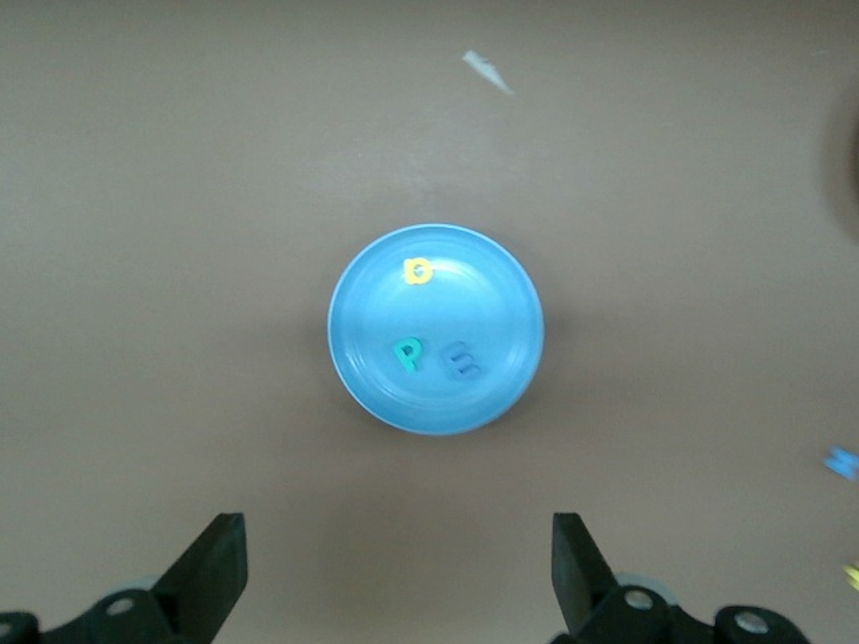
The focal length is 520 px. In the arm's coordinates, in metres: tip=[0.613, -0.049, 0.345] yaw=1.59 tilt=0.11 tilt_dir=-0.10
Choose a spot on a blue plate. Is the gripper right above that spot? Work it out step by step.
Blue plate: pixel (436, 314)
Where the gripper would land: (427, 324)
Gap right in the picture: about 0.009 m
Gap up in the picture: about 0.009 m
Picture right, in the arm's axes = (cos(yaw), sin(yaw)) = (cos(1.59), sin(1.59)) = (-0.019, 1.000)
Picture up, in the arm's axes = (-sin(yaw), cos(yaw)) = (-1.000, -0.019)
Move = gap right * picture right + gap up * picture up = 0.009 * (-0.019, 1.000) + 0.009 * (-1.000, -0.019) = (-0.009, 0.009) m
New position = tip + move = (0.613, -0.049) + (-0.009, 0.009) = (0.604, -0.040) m
Length of the move = sqrt((-0.009)^2 + 0.009^2) = 0.013 m
Lined up (within 0.02 m)? 0.013 < 0.02, so yes
